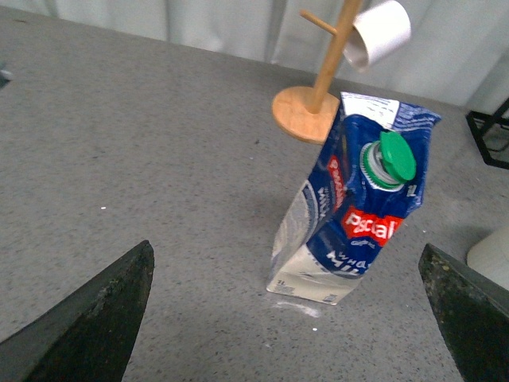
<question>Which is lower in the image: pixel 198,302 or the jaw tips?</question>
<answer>Pixel 198,302.</answer>
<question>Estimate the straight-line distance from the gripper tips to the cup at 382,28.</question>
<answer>Approx. 401mm.</answer>
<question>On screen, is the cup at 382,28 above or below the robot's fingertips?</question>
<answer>Above.</answer>
